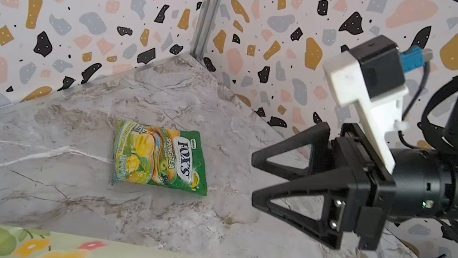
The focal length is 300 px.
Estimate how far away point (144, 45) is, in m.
0.69
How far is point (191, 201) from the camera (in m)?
0.51
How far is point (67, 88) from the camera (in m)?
0.60
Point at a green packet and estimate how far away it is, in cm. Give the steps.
Pixel: (159, 155)
Opposite edges: (114, 150), (204, 163)
Size in pixels = sqrt((204 - 114)**2 + (163 - 150)**2) = 91 px
Physical size ~ 15.9 cm
Depth = focal length * physical size / size in pixels = 300 * 15.9 / 91 = 52.4 cm
